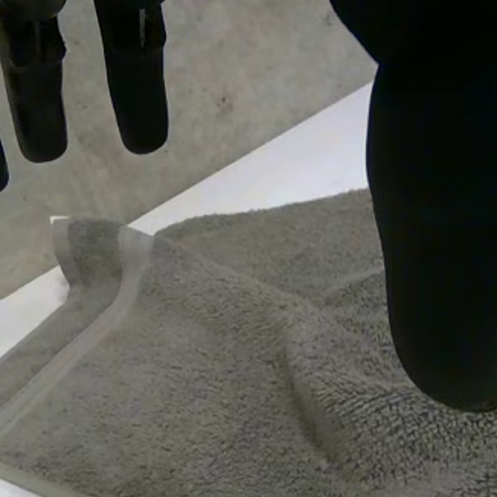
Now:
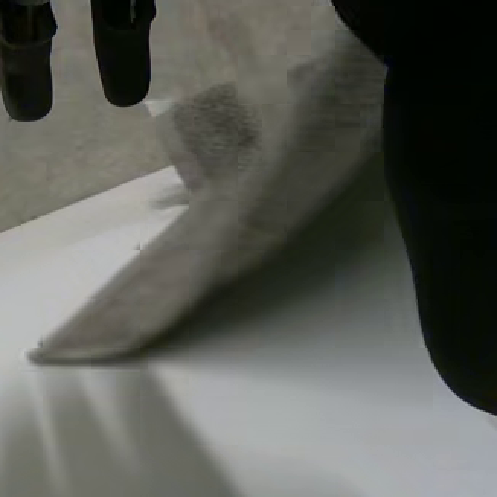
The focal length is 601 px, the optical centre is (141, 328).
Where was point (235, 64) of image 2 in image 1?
[108, 166]
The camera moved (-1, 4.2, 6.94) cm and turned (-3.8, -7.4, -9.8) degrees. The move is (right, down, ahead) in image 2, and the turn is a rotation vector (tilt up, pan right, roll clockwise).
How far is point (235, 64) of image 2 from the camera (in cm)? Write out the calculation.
Match in image 1: (108, 166)
Lens distortion: small
With the camera's turn undone = (108, 166) rotated by (3.8, 7.4, 9.8) degrees = (218, 125)
Shift in y = 125 - 64 = 61 px
Pixels from centre = 125 - 328 = -203 px
Depth = (focal length * move down - pixels from centre * move ahead) / shift = (601 * 4.2 - (-203) * 6.94) / 61 = (2524.2 - (-1408.82)) / 61 = 3933.02 / 61 = 64.5 cm
